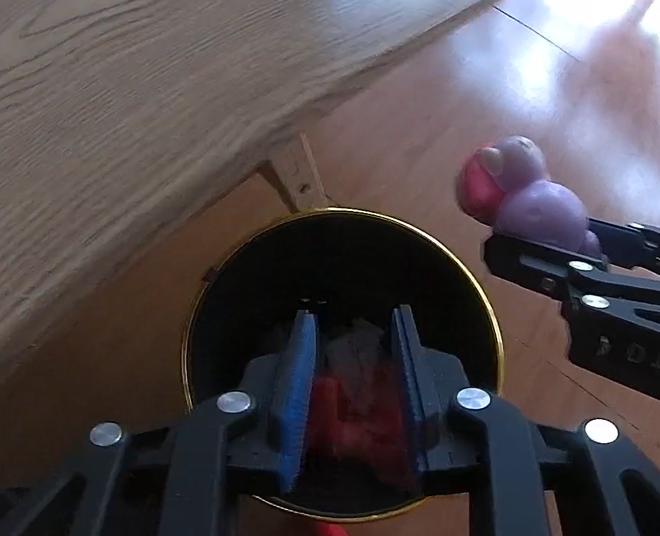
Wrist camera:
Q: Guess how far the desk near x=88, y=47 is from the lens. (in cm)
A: 15.3 centimetres.
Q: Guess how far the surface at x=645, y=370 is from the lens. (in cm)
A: 9.4 centimetres.
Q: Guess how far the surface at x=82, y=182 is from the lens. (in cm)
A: 12.8 centimetres.
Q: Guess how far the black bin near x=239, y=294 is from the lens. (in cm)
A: 36.9 centimetres.
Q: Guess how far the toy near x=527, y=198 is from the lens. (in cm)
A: 16.4 centimetres.
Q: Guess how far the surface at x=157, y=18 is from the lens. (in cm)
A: 16.3 centimetres.
